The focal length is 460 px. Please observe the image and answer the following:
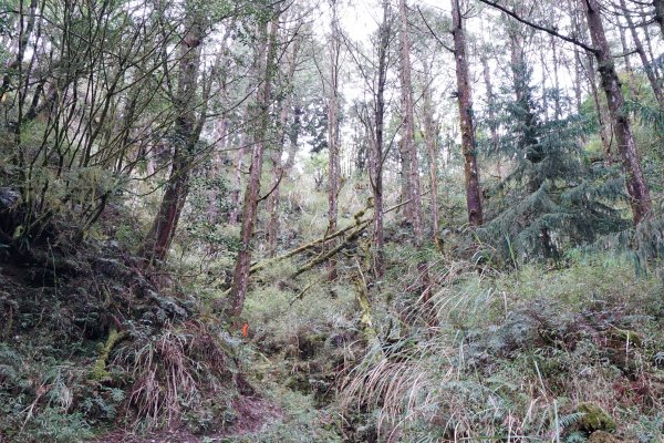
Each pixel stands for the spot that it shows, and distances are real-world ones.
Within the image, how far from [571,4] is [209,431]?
61.3ft

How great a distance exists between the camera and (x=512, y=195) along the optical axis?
10.7 m

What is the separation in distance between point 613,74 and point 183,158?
19.7 ft

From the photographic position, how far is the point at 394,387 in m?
4.83

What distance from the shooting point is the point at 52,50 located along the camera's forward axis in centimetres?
548

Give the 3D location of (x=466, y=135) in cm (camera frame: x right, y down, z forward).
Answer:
(276, -176, 951)

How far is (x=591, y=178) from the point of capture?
947 cm

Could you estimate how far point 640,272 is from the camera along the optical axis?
443cm

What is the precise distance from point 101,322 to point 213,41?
14.2ft

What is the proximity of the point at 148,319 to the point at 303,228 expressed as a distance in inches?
461

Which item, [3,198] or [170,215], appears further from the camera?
[170,215]

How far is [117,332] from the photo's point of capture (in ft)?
18.8

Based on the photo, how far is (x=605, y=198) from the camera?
31.3ft

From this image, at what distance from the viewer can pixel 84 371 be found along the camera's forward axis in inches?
192

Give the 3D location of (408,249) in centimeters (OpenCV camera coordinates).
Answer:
(168, 62, 1015)

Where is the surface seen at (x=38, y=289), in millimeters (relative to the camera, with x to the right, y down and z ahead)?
(-3599, 834, 5684)

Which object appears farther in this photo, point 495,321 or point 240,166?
point 240,166

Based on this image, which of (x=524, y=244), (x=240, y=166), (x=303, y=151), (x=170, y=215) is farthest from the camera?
(x=303, y=151)

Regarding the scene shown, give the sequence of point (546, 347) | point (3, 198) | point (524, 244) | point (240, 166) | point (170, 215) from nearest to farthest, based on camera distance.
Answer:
point (546, 347) < point (3, 198) < point (170, 215) < point (524, 244) < point (240, 166)

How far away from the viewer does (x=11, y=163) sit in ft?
18.1

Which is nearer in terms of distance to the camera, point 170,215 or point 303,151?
point 170,215

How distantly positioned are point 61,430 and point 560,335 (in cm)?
458

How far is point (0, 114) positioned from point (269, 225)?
35.1 feet
